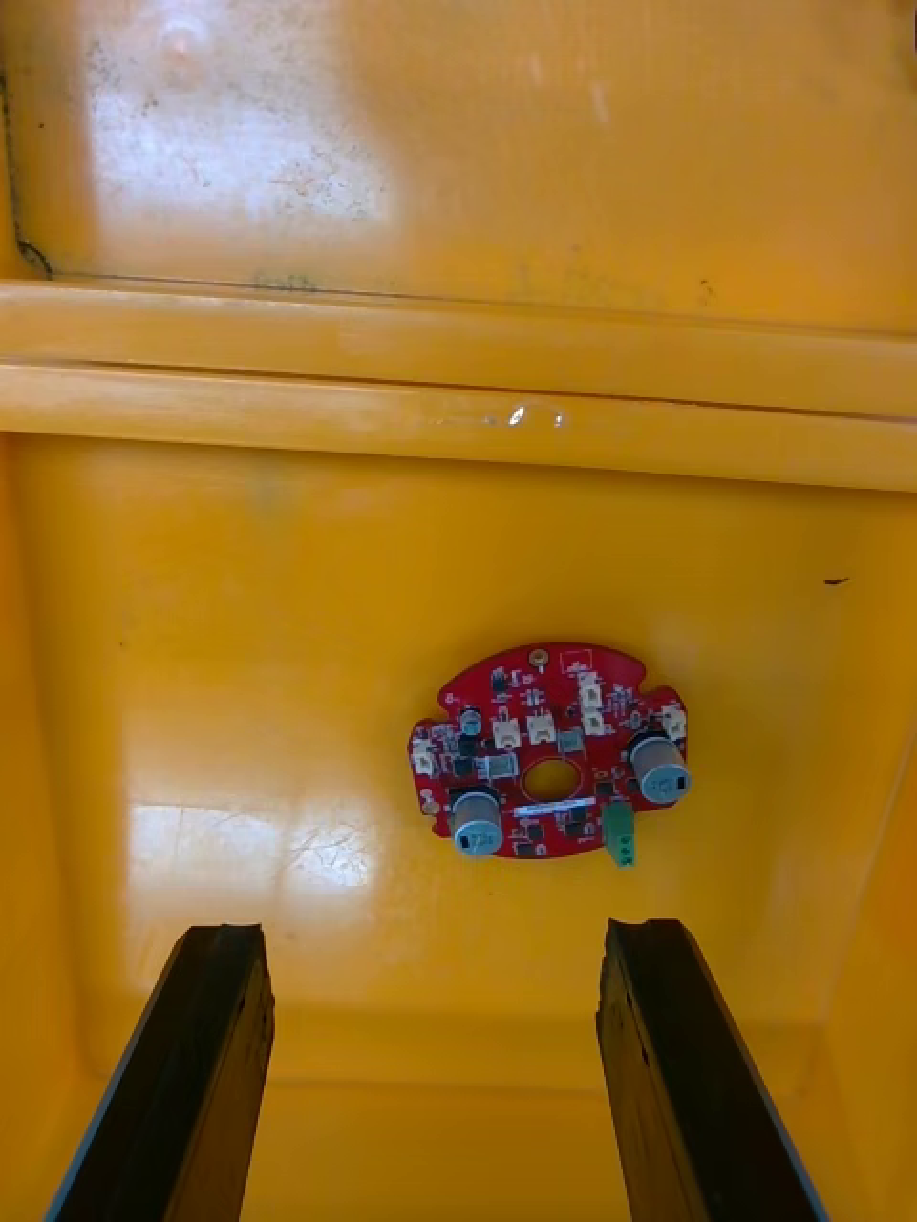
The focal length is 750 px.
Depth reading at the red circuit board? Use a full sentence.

The range from the camera to the red circuit board is 24.3 cm.

